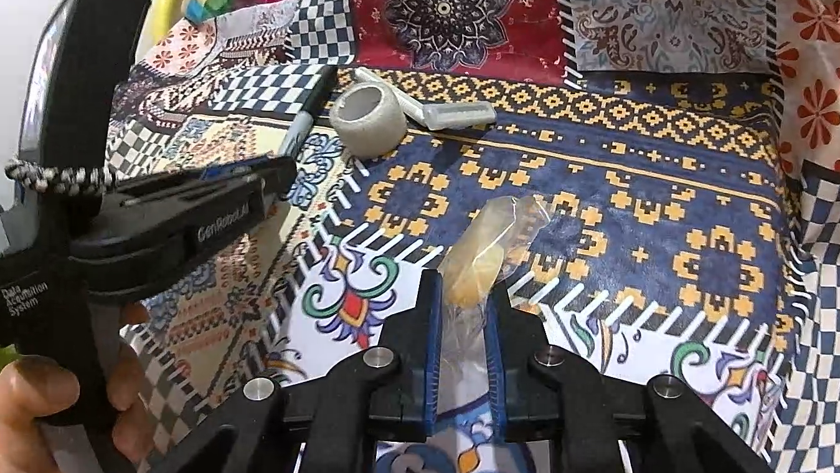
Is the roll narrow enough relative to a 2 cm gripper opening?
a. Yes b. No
b
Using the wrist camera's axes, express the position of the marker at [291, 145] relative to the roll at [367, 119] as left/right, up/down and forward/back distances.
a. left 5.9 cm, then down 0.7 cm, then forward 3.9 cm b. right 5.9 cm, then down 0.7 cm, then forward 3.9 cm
a
